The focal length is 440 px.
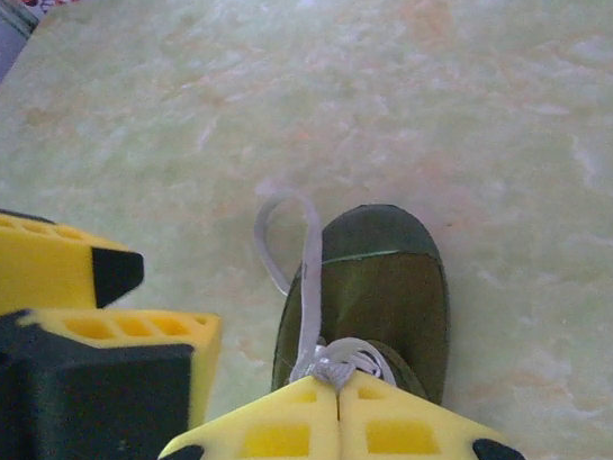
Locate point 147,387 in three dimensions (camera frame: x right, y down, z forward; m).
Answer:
(-0.037, 0.037, 0.104)

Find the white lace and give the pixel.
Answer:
(343, 361)

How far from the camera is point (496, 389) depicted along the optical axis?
23.7 cm

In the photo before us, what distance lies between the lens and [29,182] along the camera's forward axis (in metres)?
0.493

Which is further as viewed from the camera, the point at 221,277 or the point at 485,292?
the point at 221,277

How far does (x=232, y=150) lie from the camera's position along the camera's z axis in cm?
39.5

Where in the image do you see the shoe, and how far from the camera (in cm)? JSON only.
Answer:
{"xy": [388, 283], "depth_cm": 24.3}

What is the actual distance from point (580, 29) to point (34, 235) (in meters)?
0.369

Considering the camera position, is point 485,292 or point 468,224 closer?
point 485,292

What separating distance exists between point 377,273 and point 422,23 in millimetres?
248

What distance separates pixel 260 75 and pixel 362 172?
165mm

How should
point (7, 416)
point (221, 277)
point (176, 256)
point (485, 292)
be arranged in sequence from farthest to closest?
1. point (176, 256)
2. point (221, 277)
3. point (485, 292)
4. point (7, 416)

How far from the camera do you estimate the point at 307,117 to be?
1.237ft

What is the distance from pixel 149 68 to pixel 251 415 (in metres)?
0.509

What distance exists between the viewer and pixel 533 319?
24.4 cm

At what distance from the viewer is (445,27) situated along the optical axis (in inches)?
14.23

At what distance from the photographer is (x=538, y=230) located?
0.264 metres

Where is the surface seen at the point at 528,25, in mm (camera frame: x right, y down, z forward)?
(174, -161, 330)

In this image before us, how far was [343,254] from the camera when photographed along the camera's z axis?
26.6cm
